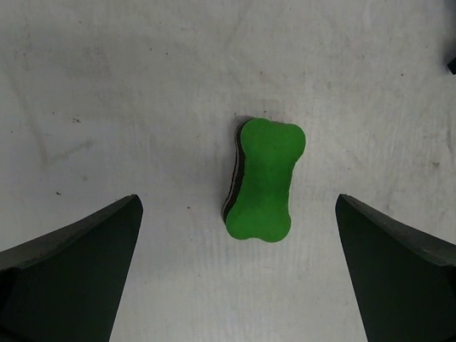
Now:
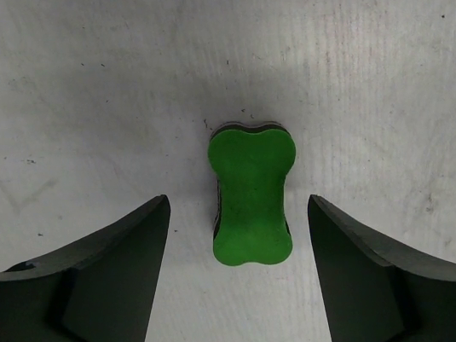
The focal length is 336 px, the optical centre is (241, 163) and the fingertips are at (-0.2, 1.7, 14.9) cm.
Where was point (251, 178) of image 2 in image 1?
[270, 159]
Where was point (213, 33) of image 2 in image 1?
[255, 50]
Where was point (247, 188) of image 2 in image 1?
[265, 168]
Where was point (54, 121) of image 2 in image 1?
[110, 89]
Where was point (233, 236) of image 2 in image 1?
[245, 210]
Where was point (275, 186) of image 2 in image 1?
[286, 170]
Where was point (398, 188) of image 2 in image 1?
[366, 194]
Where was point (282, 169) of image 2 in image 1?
[294, 156]
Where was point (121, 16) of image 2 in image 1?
[191, 22]
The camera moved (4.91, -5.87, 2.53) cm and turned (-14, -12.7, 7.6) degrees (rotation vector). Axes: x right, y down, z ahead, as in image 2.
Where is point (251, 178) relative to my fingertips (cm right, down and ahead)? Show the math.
In image 1: (270, 159)
Lens distortion: small
Corrected for the turn = (270, 159) rotated by (14, 12.7, -7.6) degrees = (344, 63)
Parallax in y = 63 - 178 = -115 px
Pixels from centre = 63 - 163 = -100 px
Depth = (focal length * move down - pixels from centre * move ahead) / parallax = (336 * (-5.87) - (-100) * 2.53) / (-115) = (-1972.32 - (-253)) / (-115) = -1719.32 / (-115) = 15.0 cm
Right of the camera = (x - centre x) * depth / focal length = (251 - 241) * 15.0 / 336 = 0.4 cm
Down from the camera = (y - centre y) * depth / focal length = (178 - 163) * 15.0 / 336 = 0.7 cm
Offset = (right, down, depth) - fingertips = (0.4, 0.7, 15.0) - (-0.2, 1.7, 14.9) = (0.6, -1.0, 0.1) cm
Between the fingers? maybe
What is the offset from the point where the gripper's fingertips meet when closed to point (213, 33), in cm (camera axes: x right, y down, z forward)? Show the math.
In image 1: (255, 50)
Lens distortion: small
Corrected for the turn = (255, 50) rotated by (14, 12.7, -7.6) degrees = (315, -64)
Parallax in x = 315 - 213 = 102 px
Pixels from centre = 315 - 241 = 74 px
Depth = (focal length * move right - pixels from centre * move ahead) / parallax = (336 * 4.91 - 74 * 2.53) / 102 = (1649.76 - 187.22) / 102 = 1462.54 / 102 = 14.3 cm
Right of the camera = (x - centre x) * depth / focal length = (213 - 241) * 14.3 / 336 = -1.2 cm
Down from the camera = (y - centre y) * depth / focal length = (33 - 163) * 14.3 / 336 = -5.5 cm
Offset = (right, down, depth) - fingertips = (-1.2, -5.5, 14.3) - (-0.2, 1.7, 14.9) = (-1.0, -7.2, -0.6) cm
Between the fingers? no
